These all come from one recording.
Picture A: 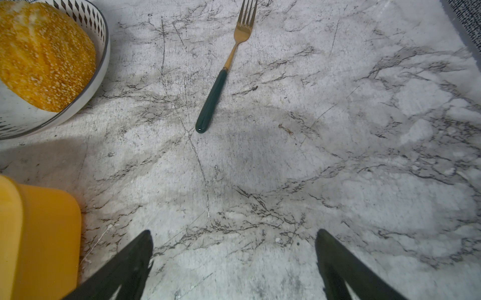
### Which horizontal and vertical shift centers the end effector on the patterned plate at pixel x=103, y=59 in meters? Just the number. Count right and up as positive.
[-0.161, 0.084]

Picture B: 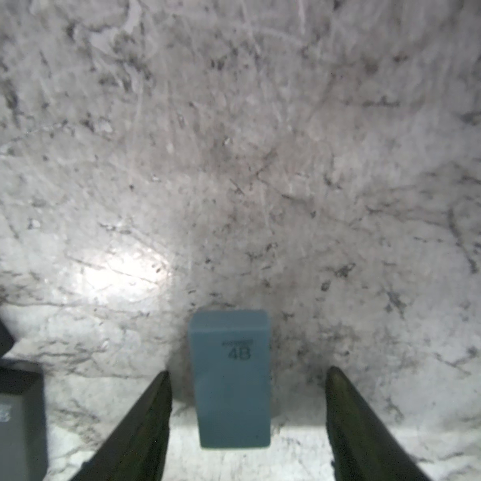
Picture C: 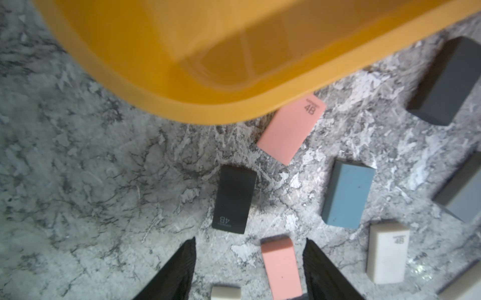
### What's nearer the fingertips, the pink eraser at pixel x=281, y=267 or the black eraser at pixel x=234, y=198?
black eraser

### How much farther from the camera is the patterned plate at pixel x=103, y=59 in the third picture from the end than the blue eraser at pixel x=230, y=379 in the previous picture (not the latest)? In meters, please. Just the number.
0.120

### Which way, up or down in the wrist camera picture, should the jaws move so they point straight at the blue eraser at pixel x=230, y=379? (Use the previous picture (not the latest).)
up

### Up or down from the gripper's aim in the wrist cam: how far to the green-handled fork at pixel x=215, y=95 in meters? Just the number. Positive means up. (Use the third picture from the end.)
0.046

